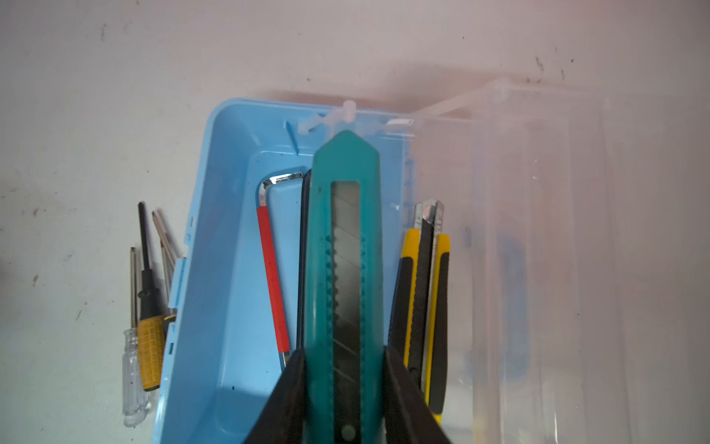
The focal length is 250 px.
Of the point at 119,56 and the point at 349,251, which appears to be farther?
the point at 119,56

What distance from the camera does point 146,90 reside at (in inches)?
10.81

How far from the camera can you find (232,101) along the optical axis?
0.190 meters

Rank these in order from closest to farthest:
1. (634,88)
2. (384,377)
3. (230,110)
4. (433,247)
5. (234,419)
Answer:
(384,377) → (433,247) → (230,110) → (234,419) → (634,88)

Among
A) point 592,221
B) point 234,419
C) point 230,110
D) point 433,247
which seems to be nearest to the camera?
point 433,247

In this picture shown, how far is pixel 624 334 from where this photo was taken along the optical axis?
0.235 metres

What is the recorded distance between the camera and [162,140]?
0.870ft

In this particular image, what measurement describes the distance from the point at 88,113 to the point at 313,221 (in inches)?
13.37

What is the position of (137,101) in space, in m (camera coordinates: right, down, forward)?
(-0.225, -0.123, 0.272)

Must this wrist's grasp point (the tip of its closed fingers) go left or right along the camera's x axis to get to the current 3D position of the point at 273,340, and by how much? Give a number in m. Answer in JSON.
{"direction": "left", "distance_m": 0.063}

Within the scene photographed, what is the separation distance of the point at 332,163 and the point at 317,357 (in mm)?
63

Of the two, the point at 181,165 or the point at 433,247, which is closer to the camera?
the point at 433,247

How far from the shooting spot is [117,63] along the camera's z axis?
0.918 feet

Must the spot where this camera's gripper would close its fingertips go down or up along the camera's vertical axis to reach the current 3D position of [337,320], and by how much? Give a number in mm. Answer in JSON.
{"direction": "up", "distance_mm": 19}

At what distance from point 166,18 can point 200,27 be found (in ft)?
0.139

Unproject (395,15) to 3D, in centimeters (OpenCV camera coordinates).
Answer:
(6.3, -22.5, 29.0)

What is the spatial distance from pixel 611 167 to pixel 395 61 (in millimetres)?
252

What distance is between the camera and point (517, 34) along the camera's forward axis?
28.6 centimetres

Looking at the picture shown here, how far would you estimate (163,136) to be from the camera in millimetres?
266

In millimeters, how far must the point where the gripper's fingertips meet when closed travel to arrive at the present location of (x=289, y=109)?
167

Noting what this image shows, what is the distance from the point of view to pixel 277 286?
23.4cm

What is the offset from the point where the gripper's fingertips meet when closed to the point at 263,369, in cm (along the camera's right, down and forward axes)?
(-7.1, 7.7, 13.3)

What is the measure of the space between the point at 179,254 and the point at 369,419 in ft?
0.784

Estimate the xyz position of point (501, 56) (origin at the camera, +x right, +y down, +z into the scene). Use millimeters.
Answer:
(181, -174, 281)

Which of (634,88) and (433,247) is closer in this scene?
(433,247)

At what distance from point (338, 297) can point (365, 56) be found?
0.280 m

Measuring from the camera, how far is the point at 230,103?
0.623ft
